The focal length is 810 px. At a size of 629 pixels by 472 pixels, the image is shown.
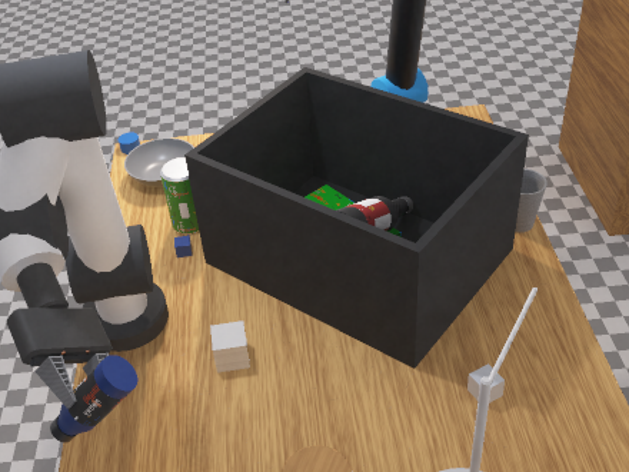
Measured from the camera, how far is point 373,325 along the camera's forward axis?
1.15 m

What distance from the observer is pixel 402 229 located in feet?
4.49

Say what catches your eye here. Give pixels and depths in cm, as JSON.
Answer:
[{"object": "bowl", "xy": [153, 158], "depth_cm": 155.4}, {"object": "can", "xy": [179, 196], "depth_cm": 133.6}, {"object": "cube", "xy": [475, 384], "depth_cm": 108.9}]

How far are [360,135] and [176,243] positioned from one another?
35.9 centimetres

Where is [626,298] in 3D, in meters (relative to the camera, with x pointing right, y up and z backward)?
(0.851, -0.170, -2.281)

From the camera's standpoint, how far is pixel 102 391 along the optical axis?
2.693 feet

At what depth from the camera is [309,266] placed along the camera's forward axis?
1160mm

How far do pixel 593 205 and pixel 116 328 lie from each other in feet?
5.94

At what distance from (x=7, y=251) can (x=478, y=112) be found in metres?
1.03

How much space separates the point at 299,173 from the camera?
145.5 centimetres

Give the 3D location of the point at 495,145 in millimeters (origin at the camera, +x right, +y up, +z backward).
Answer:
(264, 134, -1208)

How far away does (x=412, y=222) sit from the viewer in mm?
1382

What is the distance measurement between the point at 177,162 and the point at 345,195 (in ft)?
1.00

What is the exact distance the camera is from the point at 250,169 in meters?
1.32

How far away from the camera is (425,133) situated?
1276 mm
